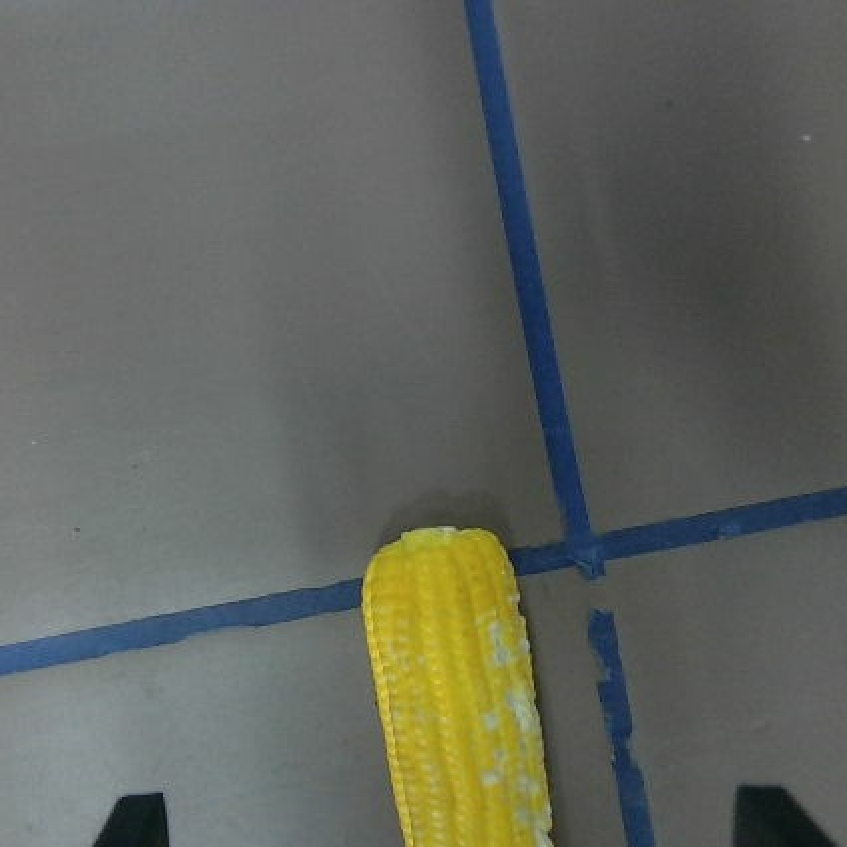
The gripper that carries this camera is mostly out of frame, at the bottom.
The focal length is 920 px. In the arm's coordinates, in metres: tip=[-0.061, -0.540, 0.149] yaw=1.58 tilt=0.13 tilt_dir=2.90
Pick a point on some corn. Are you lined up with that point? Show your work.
Corn: pixel (449, 646)
Spot straight below the gripper: (399, 674)
Gap right in the picture ≈ 0.015 m
Gap up in the picture ≈ 0.010 m
Picture right, in the arm's axes = (cos(yaw), sin(yaw)) = (cos(1.58), sin(1.58)) = (-0.009, 1.000)
Picture up, in the arm's axes = (-sin(yaw), cos(yaw)) = (-1.000, -0.009)
Move = gap right · picture right + gap up · picture up = 0.015 · (-0.009, 1.000) + 0.010 · (-1.000, -0.009) = (-0.010, 0.015) m
New position = tip + move = (-0.061, -0.540) + (-0.010, 0.015) = (-0.071, -0.525) m
Distance to move = √((-0.010)² + 0.015²) = 0.018 m
Lined up (within 0.02 m)? 0.018 < 0.02, so yes
